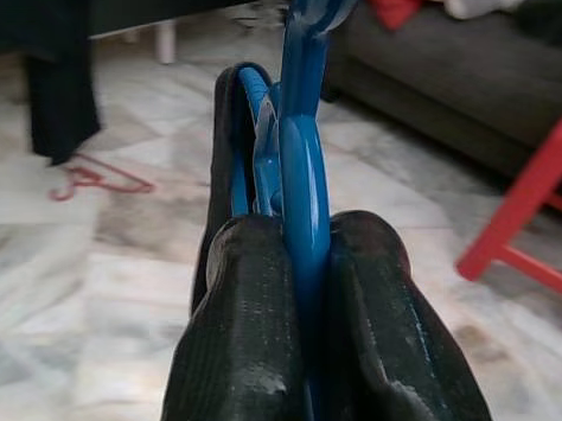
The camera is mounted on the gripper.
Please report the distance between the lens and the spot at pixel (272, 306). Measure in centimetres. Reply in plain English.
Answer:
The camera sees the spot at pixel (272, 306) at a depth of 6.5 centimeters.
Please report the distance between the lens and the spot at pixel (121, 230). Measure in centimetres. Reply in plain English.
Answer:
The camera sees the spot at pixel (121, 230) at a depth of 104.8 centimeters.
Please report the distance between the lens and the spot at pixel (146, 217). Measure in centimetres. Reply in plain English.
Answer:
The camera sees the spot at pixel (146, 217) at a depth of 109.1 centimeters.
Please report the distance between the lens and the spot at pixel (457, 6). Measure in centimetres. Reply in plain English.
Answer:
The camera sees the spot at pixel (457, 6) at a depth of 125.3 centimeters.
